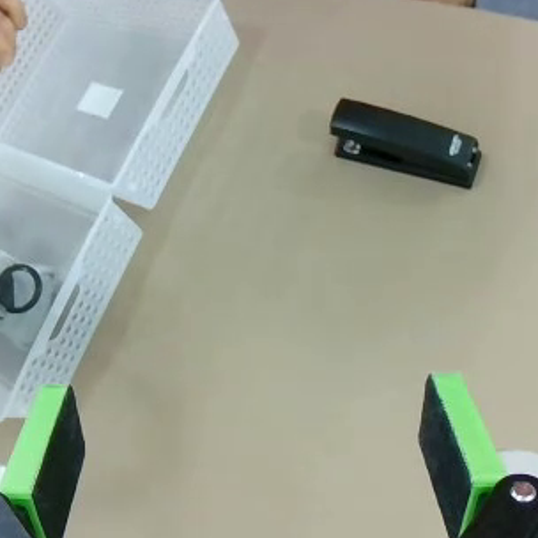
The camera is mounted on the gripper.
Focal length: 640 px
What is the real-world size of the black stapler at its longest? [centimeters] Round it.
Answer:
12 cm
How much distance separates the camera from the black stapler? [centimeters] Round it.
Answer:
47 cm
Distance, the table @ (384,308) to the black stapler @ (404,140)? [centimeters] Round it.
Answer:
13 cm
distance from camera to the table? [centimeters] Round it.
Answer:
47 cm
